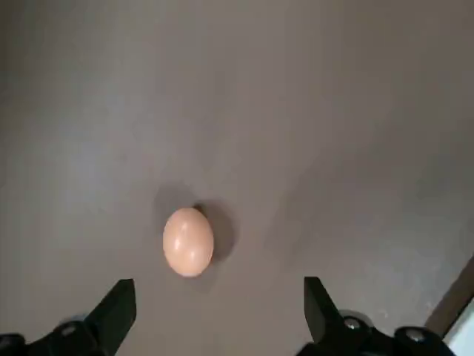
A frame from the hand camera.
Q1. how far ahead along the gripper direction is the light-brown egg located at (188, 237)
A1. 6.8 centimeters

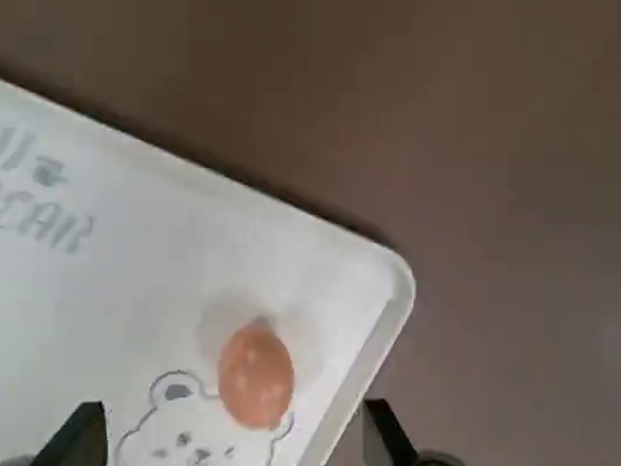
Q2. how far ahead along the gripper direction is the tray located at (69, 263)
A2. 8.9 centimeters

